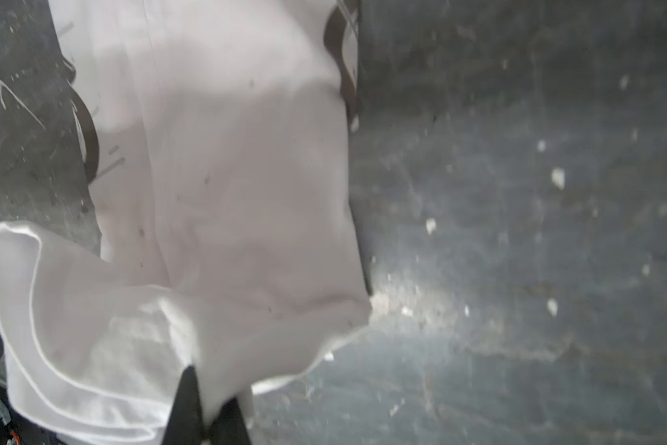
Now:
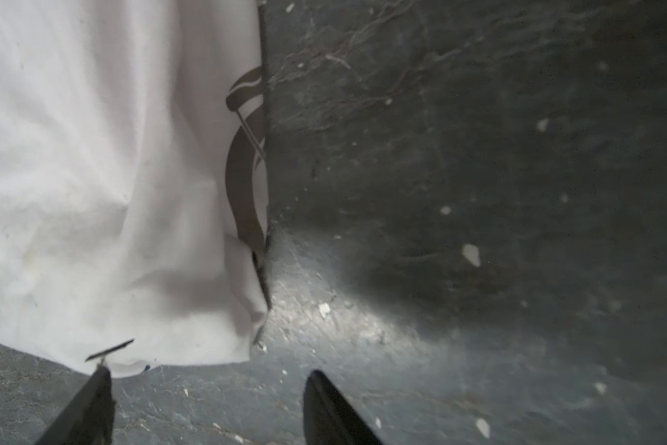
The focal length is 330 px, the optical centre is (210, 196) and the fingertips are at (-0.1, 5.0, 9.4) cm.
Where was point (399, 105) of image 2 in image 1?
[513, 67]
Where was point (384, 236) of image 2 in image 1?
[488, 167]
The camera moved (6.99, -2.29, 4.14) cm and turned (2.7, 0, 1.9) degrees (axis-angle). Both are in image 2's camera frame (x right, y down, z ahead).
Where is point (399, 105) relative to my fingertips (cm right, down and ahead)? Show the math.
Match in image 1: (513, 67)
Lens distortion: small
Corrected for the turn = (513, 67) rotated by (-2.7, 0, -1.9) degrees = (504, 75)
Shift in x = 504 - 399 = 105 px
Pixels from centre = 504 - 210 = 294 px
Depth = (focal length × move right - pixels from centre × move ahead) / shift = (330 × 6.99 - 294 × 4.14) / 105 = (2306.7 - 1217.16) / 105 = 1089.54 / 105 = 10.4 cm
Right of the camera ≈ 6.0 cm
Down from the camera ≈ -2.7 cm
From the fingertips = (right, down, depth) - fingertips = (6.0, -2.7, 10.4) - (-0.1, 5.0, 9.4) = (6.1, -7.7, 1.0) cm
Between the fingers? no
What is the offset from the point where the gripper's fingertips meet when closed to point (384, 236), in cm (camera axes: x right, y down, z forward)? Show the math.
Match in image 1: (488, 167)
Lens distortion: small
Corrected for the turn = (488, 167) rotated by (-2.7, 0, -1.9) degrees = (486, 173)
Shift in x = 486 - 384 = 102 px
Pixels from centre = 486 - 210 = 276 px
Depth = (focal length × move right - pixels from centre × move ahead) / shift = (330 × 6.99 - 276 × 4.14) / 102 = (2306.7 - 1142.64) / 102 = 1164.06 / 102 = 11.4 cm
Right of the camera = (x - centre x) × depth / focal length = (384 - 210) × 11.4 / 330 = 6.0 cm
Down from the camera = (y - centre y) × depth / focal length = (236 - 196) × 11.4 / 330 = 1.4 cm
From the fingertips = (right, down, depth) - fingertips = (6.0, 1.4, 11.4) - (-0.1, 5.0, 9.4) = (6.1, -3.6, 2.0) cm
Between the fingers? no
